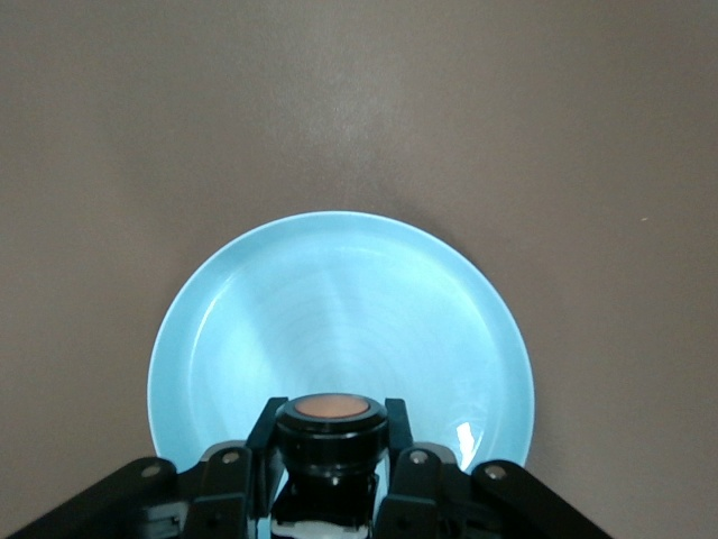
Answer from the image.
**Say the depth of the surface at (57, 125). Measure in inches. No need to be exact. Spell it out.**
Nine inches.

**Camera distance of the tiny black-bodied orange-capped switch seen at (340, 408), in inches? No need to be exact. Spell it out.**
Five inches.

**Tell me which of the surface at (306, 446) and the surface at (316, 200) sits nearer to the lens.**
The surface at (306, 446).

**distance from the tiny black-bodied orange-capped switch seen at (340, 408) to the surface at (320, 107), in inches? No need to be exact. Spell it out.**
Six inches.

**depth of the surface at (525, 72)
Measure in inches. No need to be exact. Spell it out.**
Eight inches.

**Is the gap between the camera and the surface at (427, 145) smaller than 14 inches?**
Yes.

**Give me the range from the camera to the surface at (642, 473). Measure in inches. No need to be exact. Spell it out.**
Nine inches.

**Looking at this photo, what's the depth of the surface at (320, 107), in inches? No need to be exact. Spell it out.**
Nine inches.

